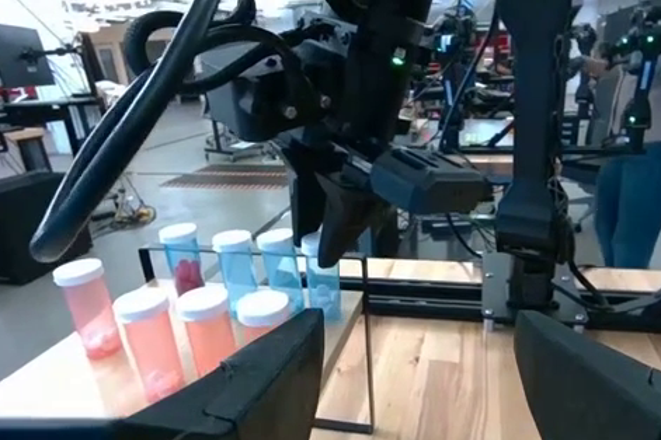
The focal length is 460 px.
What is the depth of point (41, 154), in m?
3.365
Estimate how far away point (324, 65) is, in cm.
22.4
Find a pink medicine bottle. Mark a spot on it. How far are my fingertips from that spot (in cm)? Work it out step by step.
Where the fingertips would meet: pixel (429, 332), depth ≈ 11.0 cm
Pink medicine bottle: pixel (77, 276), depth ≈ 27.8 cm
Forward = object depth − fingertip depth = 27.8 − 11.0 = 16.8 cm
Right of the fingertips ≈ -20.1 cm
Down from the fingertips ≈ -0.4 cm
Total distance = √(forward² + right² + down²) = √(16.8² + (-20.1)² + (-0.4)²) = 26.2 cm
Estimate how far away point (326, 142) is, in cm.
25.1
